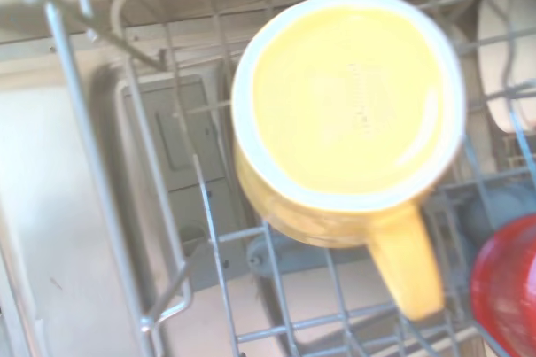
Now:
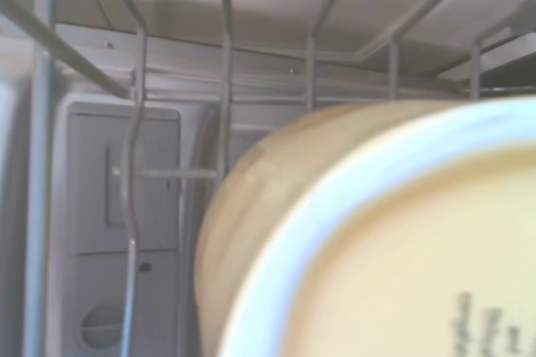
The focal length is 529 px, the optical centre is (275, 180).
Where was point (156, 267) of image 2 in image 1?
[215, 192]
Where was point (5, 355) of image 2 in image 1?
[130, 273]
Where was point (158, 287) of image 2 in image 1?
[220, 205]
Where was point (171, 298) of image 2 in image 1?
[231, 211]
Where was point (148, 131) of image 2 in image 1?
[182, 95]
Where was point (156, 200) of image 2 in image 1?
[202, 144]
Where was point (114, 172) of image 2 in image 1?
[167, 131]
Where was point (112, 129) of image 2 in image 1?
[157, 100]
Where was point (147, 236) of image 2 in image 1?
[203, 171]
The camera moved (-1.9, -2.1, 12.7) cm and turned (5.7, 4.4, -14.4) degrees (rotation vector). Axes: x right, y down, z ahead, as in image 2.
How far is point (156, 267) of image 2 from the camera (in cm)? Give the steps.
Match in image 1: (215, 192)
Lens distortion: small
With the camera's turn undone = (215, 192) rotated by (-5.7, -4.4, 14.4) degrees = (166, 224)
Disparity in y = 224 − 267 = -43 px
Pixels from centre = 224 − 180 = 44 px
Depth = (focal length × move down − pixels from centre × move ahead) ÷ disparity = (529 × (-2.1) − 44 × 12.7) ÷ (-43) = (-1110.9 − 558.8) ÷ (-43) = -1669.7 ÷ (-43) = 38.8 cm
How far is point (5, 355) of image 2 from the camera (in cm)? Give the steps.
Match in image 1: (130, 273)
Lens distortion: small
With the camera's turn undone = (130, 273) rotated by (-5.7, -4.4, 14.4) degrees = (56, 285)
Disparity in y = 285 − 355 = -70 px
Pixels from centre = 285 − 180 = 105 px
Depth = (focal length × move down − pixels from centre × move ahead) ÷ disparity = (529 × (-2.1) − 105 × 12.7) ÷ (-70) = (-1110.9 − 1333.5) ÷ (-70) = -2444.4 ÷ (-70) = 34.9 cm
